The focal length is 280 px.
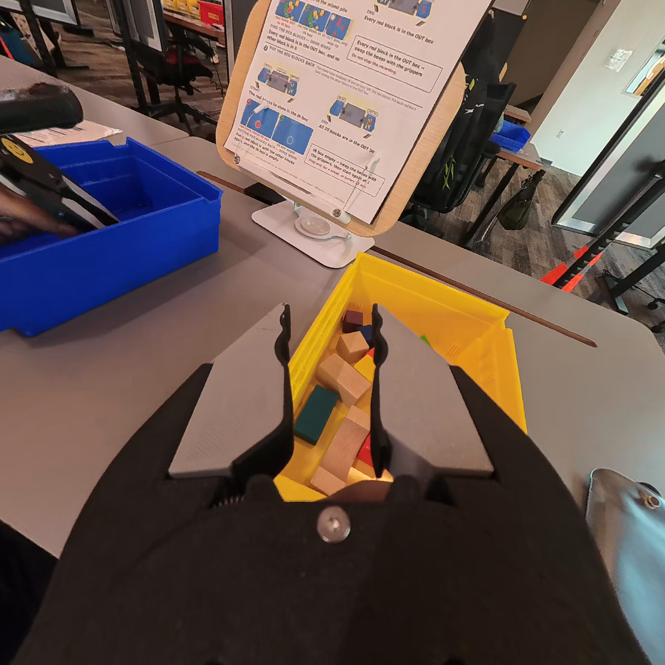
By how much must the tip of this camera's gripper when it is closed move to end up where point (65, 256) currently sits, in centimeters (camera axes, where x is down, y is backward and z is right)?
(-6.3, -13.1, -27.1)

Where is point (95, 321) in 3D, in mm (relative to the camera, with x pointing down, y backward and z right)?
(-13, -340, -288)

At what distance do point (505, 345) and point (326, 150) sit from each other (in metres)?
0.361

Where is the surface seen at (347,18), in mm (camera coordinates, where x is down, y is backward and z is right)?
(-416, -370, 20)

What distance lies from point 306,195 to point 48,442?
1.325 ft

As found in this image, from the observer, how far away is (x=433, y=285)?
37.1 centimetres

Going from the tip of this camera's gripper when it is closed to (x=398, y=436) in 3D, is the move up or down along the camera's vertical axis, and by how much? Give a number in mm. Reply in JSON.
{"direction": "down", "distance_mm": 40}

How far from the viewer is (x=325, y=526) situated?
0.167ft

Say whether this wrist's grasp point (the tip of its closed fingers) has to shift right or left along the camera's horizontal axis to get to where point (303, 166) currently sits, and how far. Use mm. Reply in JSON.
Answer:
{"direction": "left", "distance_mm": 43}

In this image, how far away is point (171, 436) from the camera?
0.069 meters

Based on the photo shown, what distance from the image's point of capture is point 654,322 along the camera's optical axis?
2.201 m

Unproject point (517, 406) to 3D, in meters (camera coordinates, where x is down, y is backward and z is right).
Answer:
(0.070, -0.265, 0.176)

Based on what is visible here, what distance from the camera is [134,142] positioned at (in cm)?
44.4

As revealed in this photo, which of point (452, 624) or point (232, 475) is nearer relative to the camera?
point (452, 624)

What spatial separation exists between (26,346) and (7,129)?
8.31 inches

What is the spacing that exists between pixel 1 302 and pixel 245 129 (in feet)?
1.264

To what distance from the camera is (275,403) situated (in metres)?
0.079

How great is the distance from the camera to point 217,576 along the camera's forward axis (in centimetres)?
4.3

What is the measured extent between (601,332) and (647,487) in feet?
1.129

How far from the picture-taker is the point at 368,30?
1.193 feet

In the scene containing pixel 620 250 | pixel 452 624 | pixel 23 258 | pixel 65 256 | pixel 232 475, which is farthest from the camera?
pixel 620 250

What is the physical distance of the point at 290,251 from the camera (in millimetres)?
520

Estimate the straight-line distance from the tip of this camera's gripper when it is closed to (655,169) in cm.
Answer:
83.8

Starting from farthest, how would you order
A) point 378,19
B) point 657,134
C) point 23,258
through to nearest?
point 657,134 > point 378,19 > point 23,258

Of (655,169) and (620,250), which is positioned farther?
(620,250)

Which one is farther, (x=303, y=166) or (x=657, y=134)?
(x=657, y=134)

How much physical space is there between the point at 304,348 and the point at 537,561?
21.9 cm
